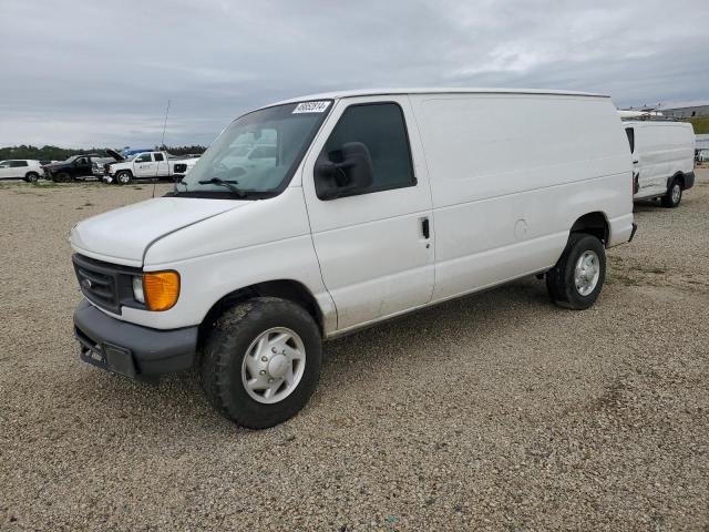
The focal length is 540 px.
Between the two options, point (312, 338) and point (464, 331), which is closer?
point (312, 338)

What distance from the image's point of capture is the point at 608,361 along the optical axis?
14.0ft

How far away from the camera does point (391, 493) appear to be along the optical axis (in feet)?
9.19

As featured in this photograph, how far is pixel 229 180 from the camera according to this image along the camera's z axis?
3.75 metres

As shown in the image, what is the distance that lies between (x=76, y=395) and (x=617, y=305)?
5066mm

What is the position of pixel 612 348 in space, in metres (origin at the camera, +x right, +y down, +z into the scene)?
(2.15, 0.69, 4.53)

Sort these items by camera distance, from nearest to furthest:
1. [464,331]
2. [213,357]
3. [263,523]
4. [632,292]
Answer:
[263,523]
[213,357]
[464,331]
[632,292]

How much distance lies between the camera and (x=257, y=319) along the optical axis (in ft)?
10.7

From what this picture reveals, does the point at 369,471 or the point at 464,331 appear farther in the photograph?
the point at 464,331

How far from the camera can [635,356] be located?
14.3 ft

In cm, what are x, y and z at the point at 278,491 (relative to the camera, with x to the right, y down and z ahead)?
(-40, 119, 287)

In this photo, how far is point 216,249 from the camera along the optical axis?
3104 mm

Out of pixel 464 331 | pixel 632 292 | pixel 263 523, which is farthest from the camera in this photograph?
pixel 632 292

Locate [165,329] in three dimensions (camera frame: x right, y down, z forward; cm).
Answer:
(-107, 36, 308)

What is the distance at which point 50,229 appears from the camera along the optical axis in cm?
1196

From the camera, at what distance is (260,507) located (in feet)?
9.04

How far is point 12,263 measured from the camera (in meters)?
8.47

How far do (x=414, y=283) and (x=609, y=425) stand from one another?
1.57 m

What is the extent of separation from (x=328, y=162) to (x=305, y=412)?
1673mm

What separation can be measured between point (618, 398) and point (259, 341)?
8.01 ft

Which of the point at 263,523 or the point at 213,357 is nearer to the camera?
the point at 263,523

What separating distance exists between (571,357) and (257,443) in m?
2.60

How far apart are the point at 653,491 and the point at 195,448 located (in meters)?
2.54
